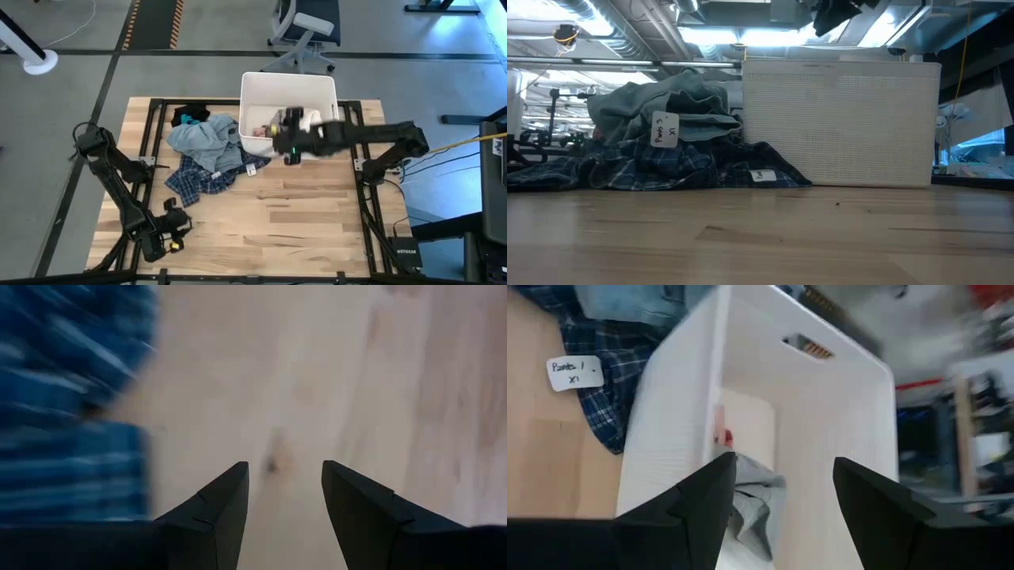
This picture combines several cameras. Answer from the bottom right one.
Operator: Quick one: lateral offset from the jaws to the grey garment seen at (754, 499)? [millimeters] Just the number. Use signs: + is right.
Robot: -19
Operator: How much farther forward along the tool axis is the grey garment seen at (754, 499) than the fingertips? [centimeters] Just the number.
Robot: 22.0
